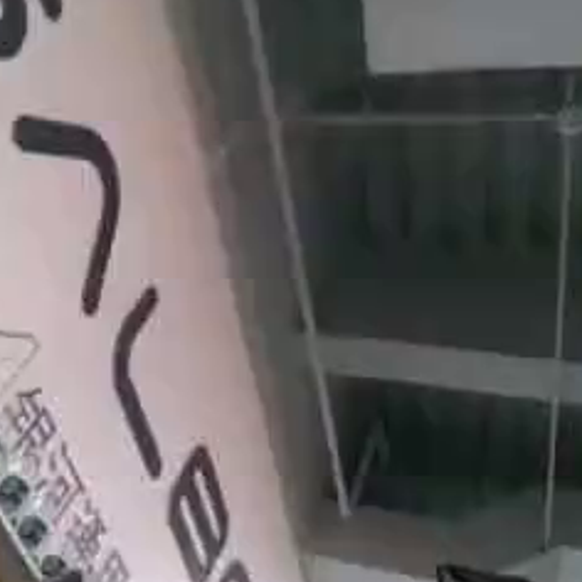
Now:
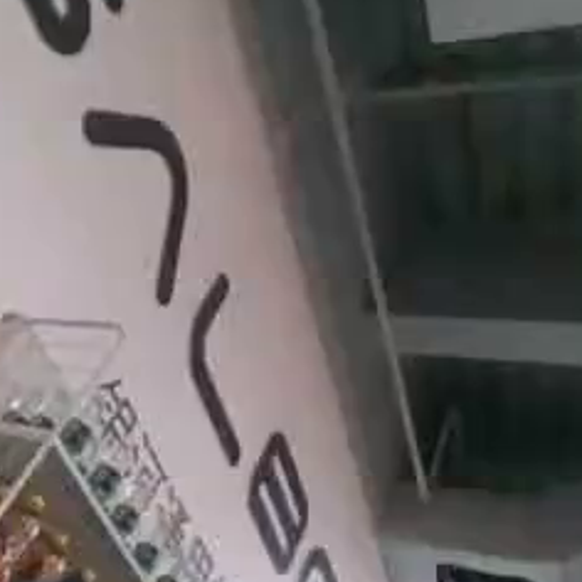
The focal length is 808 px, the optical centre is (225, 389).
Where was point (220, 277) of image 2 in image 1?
[149, 289]
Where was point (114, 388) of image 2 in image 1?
[33, 396]
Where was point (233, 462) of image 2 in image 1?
[153, 475]
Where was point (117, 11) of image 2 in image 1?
[54, 17]
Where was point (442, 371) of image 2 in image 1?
[367, 393]
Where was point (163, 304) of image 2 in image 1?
[90, 313]
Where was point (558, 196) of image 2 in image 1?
[485, 229]
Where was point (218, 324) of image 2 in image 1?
[144, 336]
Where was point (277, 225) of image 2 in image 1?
[209, 241]
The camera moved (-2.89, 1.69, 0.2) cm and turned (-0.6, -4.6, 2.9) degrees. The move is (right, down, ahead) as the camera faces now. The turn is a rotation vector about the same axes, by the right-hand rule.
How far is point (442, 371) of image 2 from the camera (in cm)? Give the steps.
Match in image 1: (367, 393)
Lens distortion: small
Without the rotation = (367, 393) rotated by (0.6, 4.6, -2.9) degrees = (435, 376)
Disparity in x = 435 - 442 = -7 px, too small to triangulate
Depth ≈ 337.8 cm
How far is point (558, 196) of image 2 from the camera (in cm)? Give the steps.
Match in image 1: (485, 229)
Lens distortion: small
Without the rotation = (485, 229) rotated by (0.6, 4.6, -2.9) degrees = (550, 200)
Disparity in x = 550 - 558 = -8 px, too small to triangulate
Depth ≈ 265.4 cm
